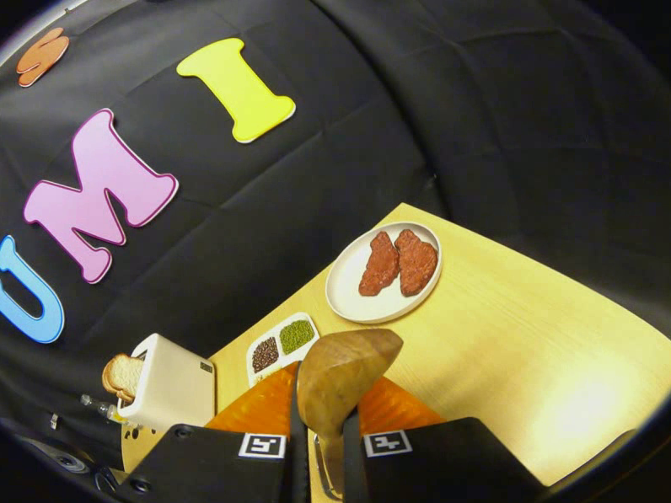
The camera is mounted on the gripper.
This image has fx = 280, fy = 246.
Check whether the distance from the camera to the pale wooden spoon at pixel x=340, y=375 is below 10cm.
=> yes
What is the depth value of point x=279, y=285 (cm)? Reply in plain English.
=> Relative to the camera, point x=279, y=285 sits at a depth of 65.7cm.
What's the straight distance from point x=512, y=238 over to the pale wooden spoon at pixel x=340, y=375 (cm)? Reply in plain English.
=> The distance from point x=512, y=238 to the pale wooden spoon at pixel x=340, y=375 is 91.6cm.
